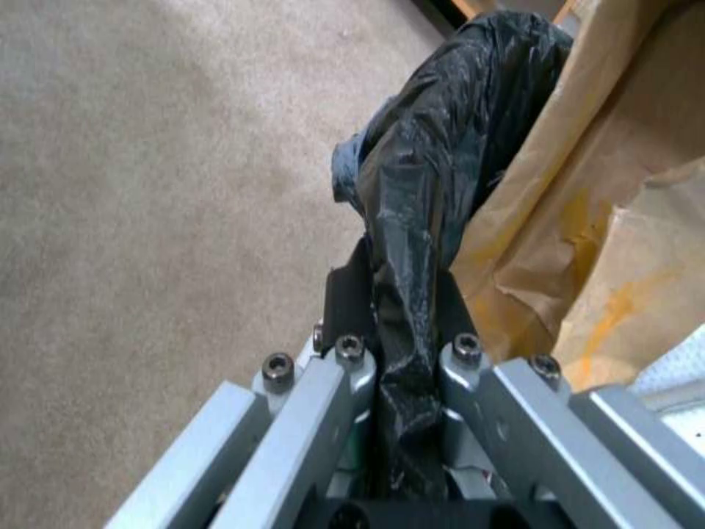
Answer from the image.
1. Range to point (204, 33)?
Options: 73 cm | 103 cm | 37 cm | 52 cm
73 cm
2. depth from camera for point (53, 397)
Options: 37 cm | 17 cm | 4 cm | 8 cm
37 cm
3. Relative to point (423, 309), how far back does point (132, 330) sit?
Options: 55 cm | 34 cm | 13 cm | 21 cm
34 cm
4. Which object, point (112, 319) or point (186, 131), has more distance to the camera?
Options: point (112, 319) | point (186, 131)
point (186, 131)
5. Estimate the camera's range to point (493, 198).
Options: 7 cm | 29 cm | 15 cm
15 cm
6. I need the actual distance from point (132, 330) to point (53, 397), not the on-screen one.
Options: 5 cm | 17 cm | 9 cm | 2 cm
9 cm
7. Can you measure point (423, 309) to point (112, 319)?
Options: 24 cm | 46 cm
46 cm
